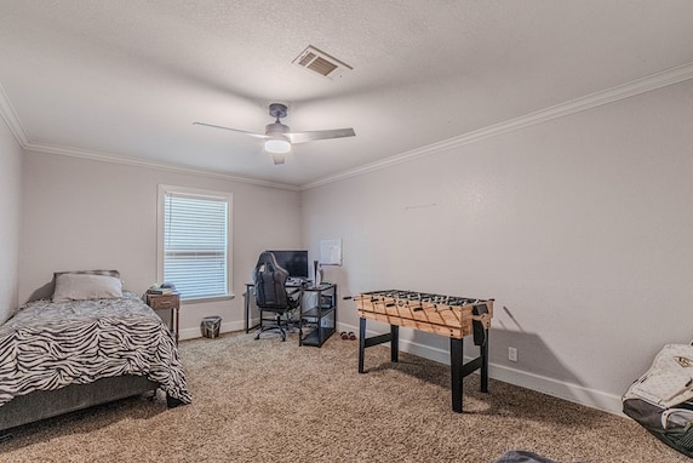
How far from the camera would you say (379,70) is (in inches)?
89.9

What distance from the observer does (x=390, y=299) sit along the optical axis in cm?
316

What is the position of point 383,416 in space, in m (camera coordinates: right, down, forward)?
(0.27, 1.40, 2.46)

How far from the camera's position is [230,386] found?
9.75 ft

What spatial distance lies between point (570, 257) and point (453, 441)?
5.86ft

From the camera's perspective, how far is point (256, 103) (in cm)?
270

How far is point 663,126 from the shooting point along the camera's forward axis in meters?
2.46

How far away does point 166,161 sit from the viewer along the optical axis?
4.36 meters

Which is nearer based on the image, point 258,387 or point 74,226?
point 258,387

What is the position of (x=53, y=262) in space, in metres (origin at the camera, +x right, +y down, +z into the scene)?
(-3.42, 0.36, 3.65)

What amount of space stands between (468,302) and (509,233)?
2.66ft

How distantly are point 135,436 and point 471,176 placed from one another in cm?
366

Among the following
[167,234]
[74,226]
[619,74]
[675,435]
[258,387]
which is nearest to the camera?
[675,435]

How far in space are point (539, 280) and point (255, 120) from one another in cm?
297

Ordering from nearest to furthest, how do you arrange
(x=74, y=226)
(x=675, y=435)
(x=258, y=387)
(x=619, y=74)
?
(x=675, y=435), (x=619, y=74), (x=258, y=387), (x=74, y=226)

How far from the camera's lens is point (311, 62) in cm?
214

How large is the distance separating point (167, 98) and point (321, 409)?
276 centimetres

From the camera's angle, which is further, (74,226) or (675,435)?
(74,226)

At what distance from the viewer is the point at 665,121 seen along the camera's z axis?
2.46m

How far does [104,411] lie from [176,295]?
1758 mm

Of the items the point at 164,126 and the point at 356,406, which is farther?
the point at 164,126

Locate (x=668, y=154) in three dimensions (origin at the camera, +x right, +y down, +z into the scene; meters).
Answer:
(2.27, -0.54, 2.44)

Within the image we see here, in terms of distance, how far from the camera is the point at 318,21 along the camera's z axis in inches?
70.6
